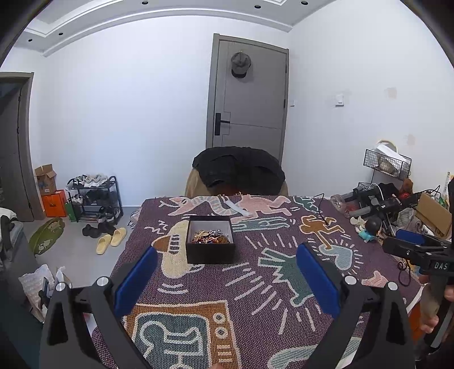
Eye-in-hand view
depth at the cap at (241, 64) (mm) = 1374
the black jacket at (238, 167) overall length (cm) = 48
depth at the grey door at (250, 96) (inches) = 65
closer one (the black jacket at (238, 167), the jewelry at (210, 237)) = jewelry
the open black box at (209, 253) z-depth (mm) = 355
